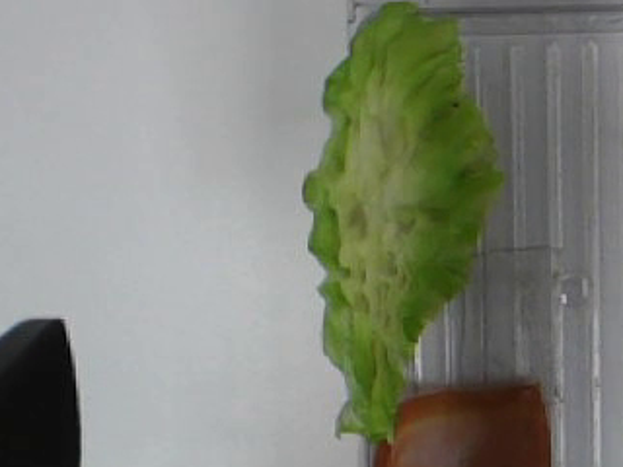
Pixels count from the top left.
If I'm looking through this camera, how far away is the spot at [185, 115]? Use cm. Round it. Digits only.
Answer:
29
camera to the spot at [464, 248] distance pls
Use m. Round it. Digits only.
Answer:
0.29
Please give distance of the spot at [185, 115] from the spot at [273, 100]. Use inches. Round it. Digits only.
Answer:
1
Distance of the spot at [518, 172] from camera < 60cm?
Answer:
Yes.
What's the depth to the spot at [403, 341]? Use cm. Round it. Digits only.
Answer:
28
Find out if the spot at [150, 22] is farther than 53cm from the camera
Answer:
No.
